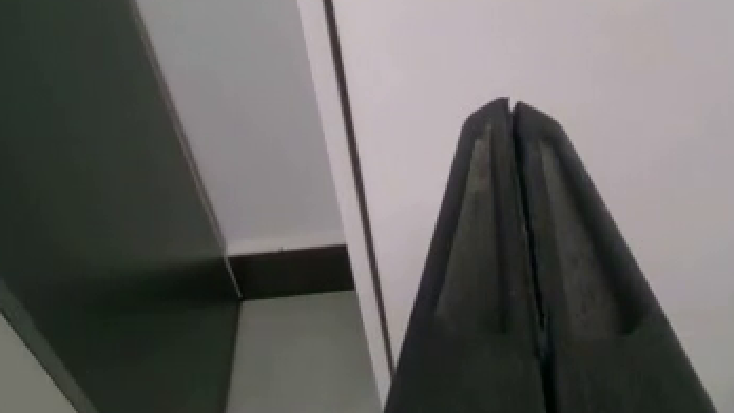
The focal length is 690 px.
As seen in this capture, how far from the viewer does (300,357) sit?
0.845 m

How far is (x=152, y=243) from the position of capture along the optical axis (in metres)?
0.648

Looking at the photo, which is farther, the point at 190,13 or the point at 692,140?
the point at 190,13

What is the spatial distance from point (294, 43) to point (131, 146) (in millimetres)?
171

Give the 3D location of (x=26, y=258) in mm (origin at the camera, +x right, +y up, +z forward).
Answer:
(-203, -30, 451)

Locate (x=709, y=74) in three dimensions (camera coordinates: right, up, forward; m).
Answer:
(0.163, 0.062, 0.313)

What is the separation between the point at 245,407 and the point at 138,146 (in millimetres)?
338

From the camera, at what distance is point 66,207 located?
501 mm

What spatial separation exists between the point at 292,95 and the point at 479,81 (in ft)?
1.373

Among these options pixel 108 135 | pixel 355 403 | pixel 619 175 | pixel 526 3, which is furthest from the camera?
pixel 355 403

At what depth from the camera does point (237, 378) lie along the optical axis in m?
0.841

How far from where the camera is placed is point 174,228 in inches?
27.44

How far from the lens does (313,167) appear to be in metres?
0.775

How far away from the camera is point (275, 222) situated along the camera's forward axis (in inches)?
32.35

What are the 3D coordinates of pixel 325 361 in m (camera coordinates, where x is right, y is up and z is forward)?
(-0.046, -0.179, 0.838)

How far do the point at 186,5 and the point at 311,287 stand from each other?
1.302ft

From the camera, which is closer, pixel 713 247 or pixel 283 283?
pixel 713 247

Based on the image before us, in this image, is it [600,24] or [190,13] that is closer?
[600,24]

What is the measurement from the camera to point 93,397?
0.524 meters

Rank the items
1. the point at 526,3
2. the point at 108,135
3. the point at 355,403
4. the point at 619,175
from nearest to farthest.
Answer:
the point at 526,3 < the point at 619,175 < the point at 108,135 < the point at 355,403

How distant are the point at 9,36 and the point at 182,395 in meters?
0.374

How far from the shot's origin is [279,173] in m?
0.784

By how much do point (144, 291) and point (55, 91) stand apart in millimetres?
197
